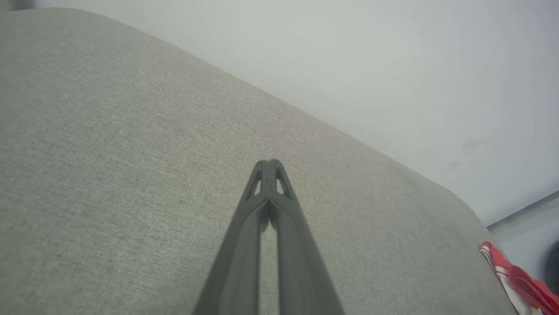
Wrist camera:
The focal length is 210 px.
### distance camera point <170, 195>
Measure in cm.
About 18.9 cm.

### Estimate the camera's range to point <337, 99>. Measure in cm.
About 64.6 cm.

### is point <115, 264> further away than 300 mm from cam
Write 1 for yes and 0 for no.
0

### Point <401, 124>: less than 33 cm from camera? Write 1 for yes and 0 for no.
0

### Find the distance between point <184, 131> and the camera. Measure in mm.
About 248 mm.

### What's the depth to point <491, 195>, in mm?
About 861 mm.

